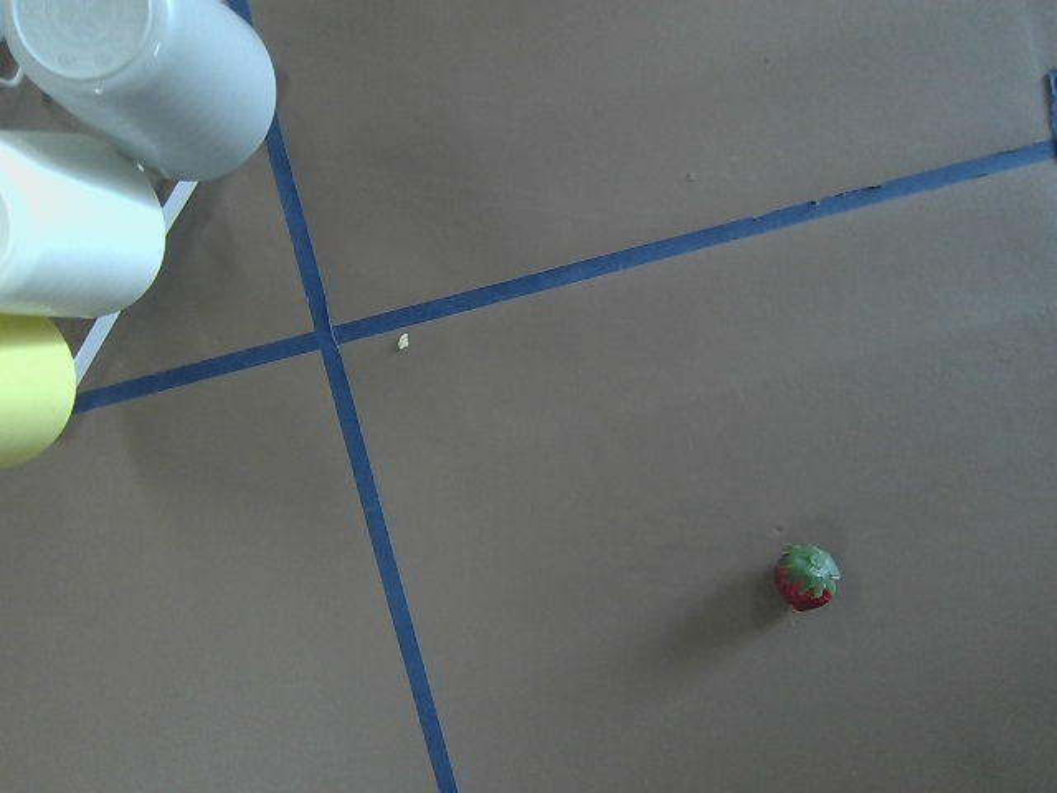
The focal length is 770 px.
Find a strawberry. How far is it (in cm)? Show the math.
Position in the image: (805, 570)
Endpoints: (791, 605), (819, 549)
Apparent size = √((819 - 791)² + (605 - 549)²) = 63 px
Real size ≈ 3.2 cm
Distance from the camera = focal length · real size / apparent size = 770 · 3.2 / 63 = 39.1 cm
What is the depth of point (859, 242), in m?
0.40
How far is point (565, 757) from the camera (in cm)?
41.2
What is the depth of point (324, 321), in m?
0.40
